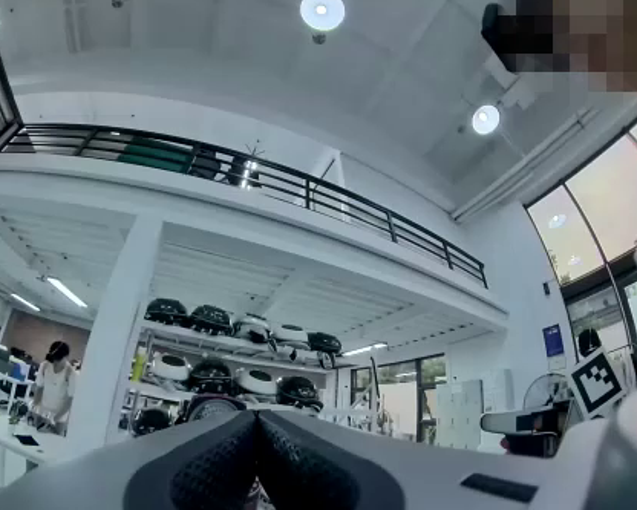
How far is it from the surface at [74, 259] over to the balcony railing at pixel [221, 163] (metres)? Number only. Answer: 2.68
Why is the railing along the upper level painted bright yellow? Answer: The railing along the upper level is black, not bright yellow.
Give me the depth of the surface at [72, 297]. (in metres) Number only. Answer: 2.44
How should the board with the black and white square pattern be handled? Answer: Hold it by its edges so the printed pattern stays clean and uncovered.
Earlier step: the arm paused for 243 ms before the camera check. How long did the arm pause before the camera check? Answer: 243 ms
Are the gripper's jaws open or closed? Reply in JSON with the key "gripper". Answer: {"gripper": "closed"}
